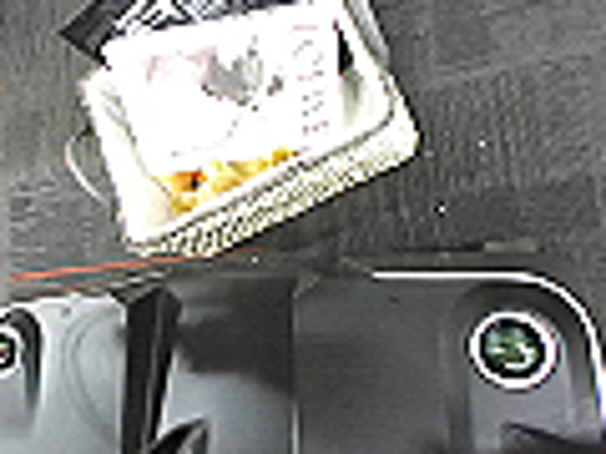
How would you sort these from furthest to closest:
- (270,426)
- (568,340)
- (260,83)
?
(260,83) → (270,426) → (568,340)

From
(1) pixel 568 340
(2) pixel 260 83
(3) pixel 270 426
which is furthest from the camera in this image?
(2) pixel 260 83

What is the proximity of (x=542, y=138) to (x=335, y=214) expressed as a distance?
0.29m

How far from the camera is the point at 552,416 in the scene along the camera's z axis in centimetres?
31.1

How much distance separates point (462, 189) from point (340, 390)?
356 millimetres

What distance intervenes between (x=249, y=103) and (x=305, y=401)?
0.36 meters

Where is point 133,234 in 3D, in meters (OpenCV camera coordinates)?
(-0.229, 0.010, 0.589)

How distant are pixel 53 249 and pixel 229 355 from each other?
601 millimetres

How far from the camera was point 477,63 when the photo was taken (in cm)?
61.1

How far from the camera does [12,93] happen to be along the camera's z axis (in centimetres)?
93.6

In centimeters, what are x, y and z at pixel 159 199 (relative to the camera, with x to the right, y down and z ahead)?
(-21.4, -4.1, 64.8)

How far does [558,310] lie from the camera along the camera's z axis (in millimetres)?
328

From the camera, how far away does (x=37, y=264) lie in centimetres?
88.2

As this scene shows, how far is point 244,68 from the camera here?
53.1 centimetres

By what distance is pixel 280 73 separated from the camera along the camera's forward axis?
0.54 metres

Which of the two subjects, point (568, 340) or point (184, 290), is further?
point (184, 290)

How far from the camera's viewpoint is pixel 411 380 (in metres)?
0.35

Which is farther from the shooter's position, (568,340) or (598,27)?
(598,27)

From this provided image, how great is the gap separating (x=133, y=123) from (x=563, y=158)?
1.792 feet

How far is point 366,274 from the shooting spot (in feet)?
1.30

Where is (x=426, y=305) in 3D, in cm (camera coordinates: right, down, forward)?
(9.9, 6.3, 35.9)

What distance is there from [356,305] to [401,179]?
30.7cm

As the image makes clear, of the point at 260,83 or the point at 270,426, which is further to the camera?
the point at 260,83
